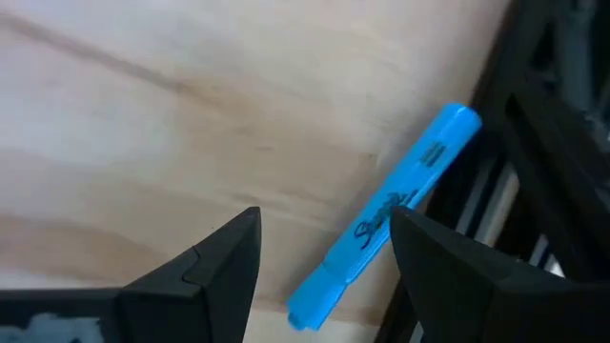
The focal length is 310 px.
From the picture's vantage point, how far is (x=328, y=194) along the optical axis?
132mm

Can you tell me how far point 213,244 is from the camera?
78 mm

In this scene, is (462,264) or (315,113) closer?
(462,264)

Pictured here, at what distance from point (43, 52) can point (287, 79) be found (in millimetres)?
74

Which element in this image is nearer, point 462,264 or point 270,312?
point 462,264

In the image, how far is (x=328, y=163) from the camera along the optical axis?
128 mm

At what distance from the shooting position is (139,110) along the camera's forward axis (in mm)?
102

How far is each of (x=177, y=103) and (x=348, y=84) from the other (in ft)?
0.21

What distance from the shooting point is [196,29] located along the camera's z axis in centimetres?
10.0

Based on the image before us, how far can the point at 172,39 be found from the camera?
0.10 m

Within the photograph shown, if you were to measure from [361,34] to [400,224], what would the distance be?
71 millimetres

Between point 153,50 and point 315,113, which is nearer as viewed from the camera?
point 153,50

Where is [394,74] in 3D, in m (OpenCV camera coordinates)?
(0.036, -0.039, 0.125)

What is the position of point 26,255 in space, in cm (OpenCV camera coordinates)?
(-9.3, 2.9, 10.3)

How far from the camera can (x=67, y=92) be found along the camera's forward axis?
95 millimetres

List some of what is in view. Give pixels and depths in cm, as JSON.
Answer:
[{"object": "blue marker", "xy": [381, 229], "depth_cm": 13.0}]

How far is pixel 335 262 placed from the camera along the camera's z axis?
0.13 m

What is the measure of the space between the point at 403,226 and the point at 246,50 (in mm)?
80
